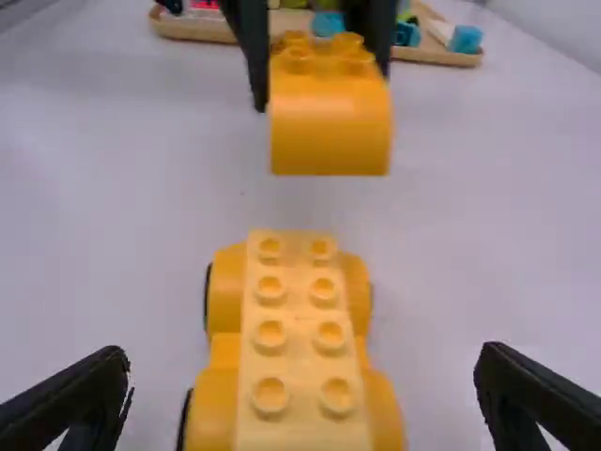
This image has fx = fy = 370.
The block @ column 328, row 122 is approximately 31 millimetres in width.
